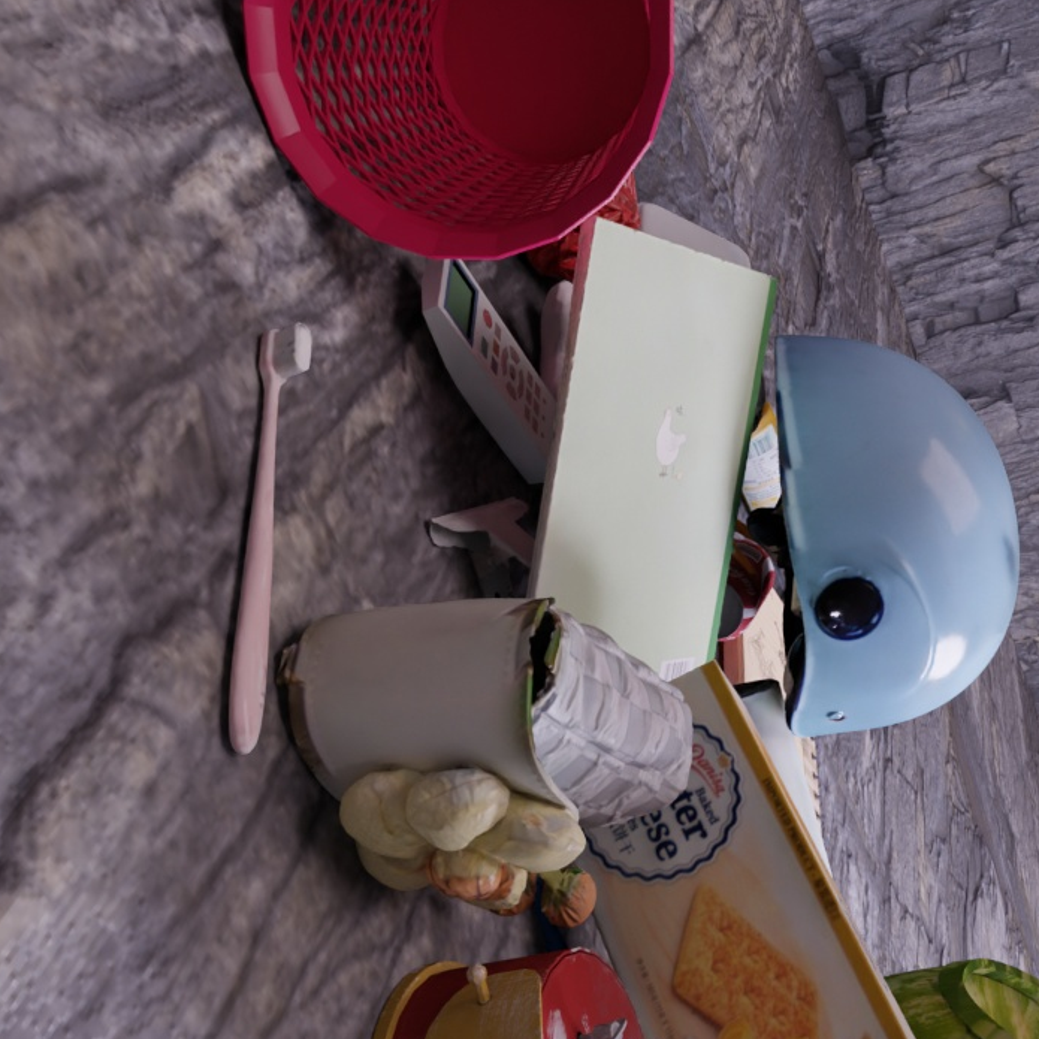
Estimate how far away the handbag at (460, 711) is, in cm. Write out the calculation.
Opposite edges: (290, 732), (694, 732)
True span ~ 16.1 cm
Apparent span = 694 - 290 = 404 px
Focal length ~ 1370 px
Distance from the camera = focal length * true span / apparent span = 1370 * 16.1 / 404 = 54.6 cm
